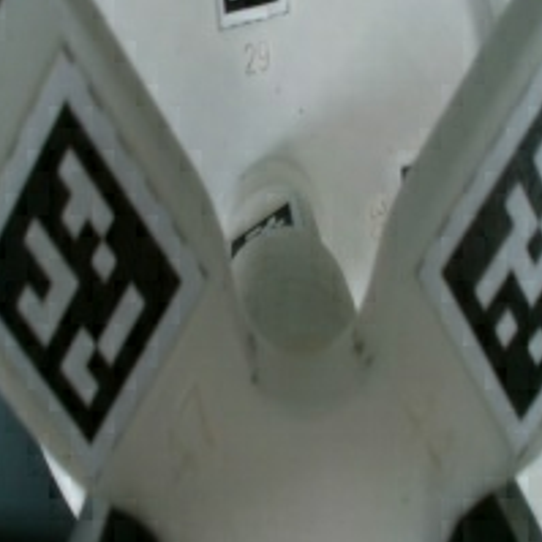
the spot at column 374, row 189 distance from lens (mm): 170
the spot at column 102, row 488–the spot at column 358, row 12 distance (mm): 130
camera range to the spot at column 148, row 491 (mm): 65
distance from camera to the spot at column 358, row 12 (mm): 157
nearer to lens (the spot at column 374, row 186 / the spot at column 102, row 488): spot at column 102, row 488
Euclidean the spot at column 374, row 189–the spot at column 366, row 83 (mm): 24
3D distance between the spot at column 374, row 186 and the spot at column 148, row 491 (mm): 126
